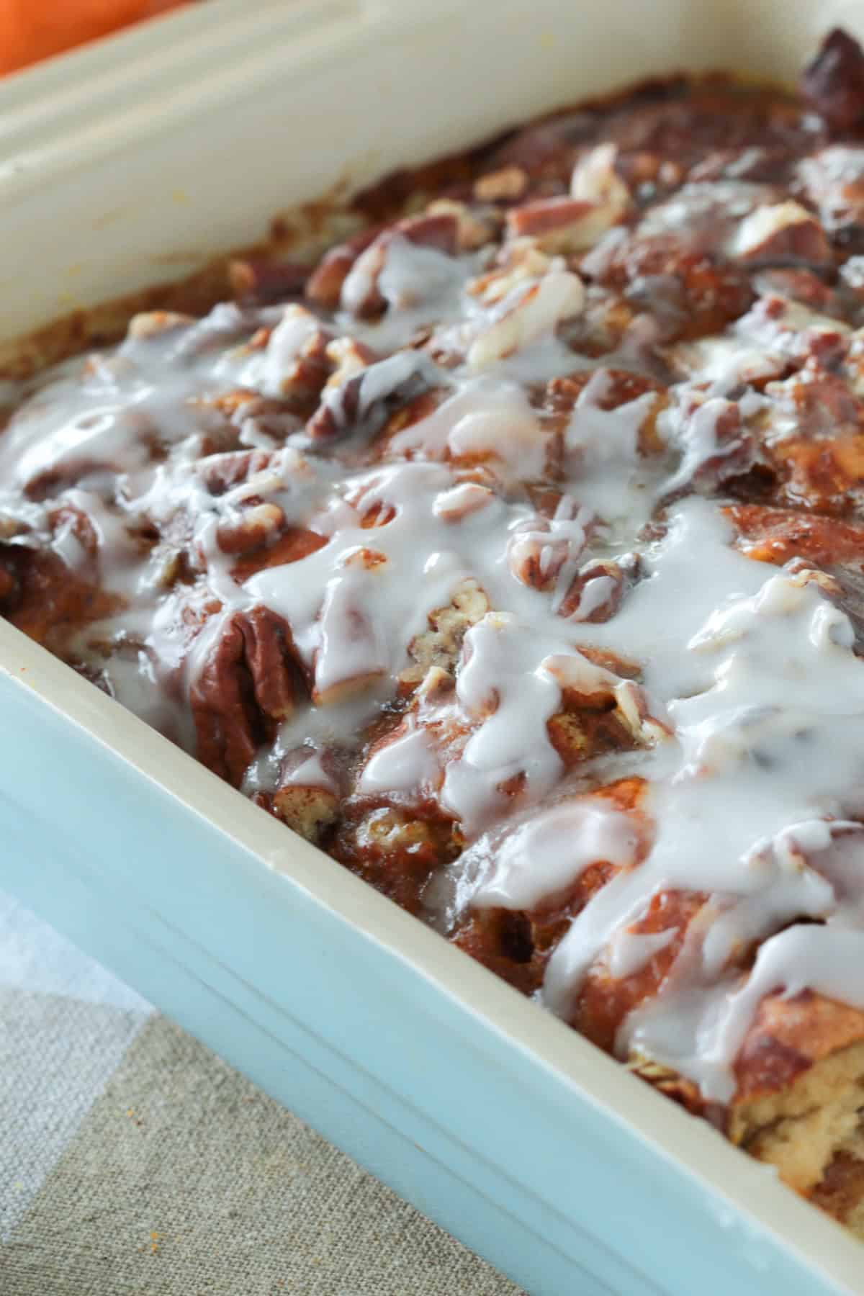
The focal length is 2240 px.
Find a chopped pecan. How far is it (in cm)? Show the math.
Pixel: (243, 690)
Edges: (219, 774), (268, 608)
Apparent span = sqrt((268 - 219)^2 + (774 - 608)^2) = 173 px
Real span: about 2.4 cm
Distance from the camera = focal length * real span / apparent span = 2240 * 2.4 / 173 = 31.1 cm
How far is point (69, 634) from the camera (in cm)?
33.5
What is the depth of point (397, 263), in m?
0.388
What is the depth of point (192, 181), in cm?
41.2
